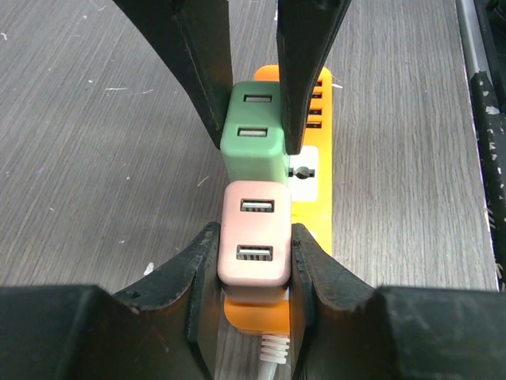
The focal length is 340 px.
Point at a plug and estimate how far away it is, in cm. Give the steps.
Pixel: (255, 238)
Edge pixels: (253, 303), (256, 181)
Apparent size = sqrt((256 - 253)^2 + (303 - 181)^2) = 122 px
Actual size ≈ 4.5 cm
Depth = focal length * actual size / apparent size = 340 * 4.5 / 122 = 12.5 cm
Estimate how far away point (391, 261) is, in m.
0.192
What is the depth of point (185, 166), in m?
0.230
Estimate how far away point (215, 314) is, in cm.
10.9
